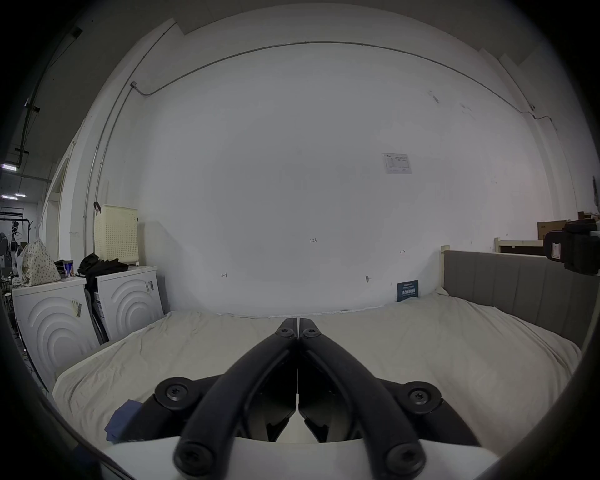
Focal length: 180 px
Q1. Which is at less depth: the surface at x=259, y=339 or the surface at x=247, y=100?
A1. surface at x=259, y=339

Q2. Give me the depth of the surface at x=287, y=254. I need it in millimeters. Leave out the unit.
A2. 1135

Q3. Work out how far the surface at x=365, y=140 is from the camera's viewpoint. I need it in millimeters. Leave out the unit.
A3. 1106

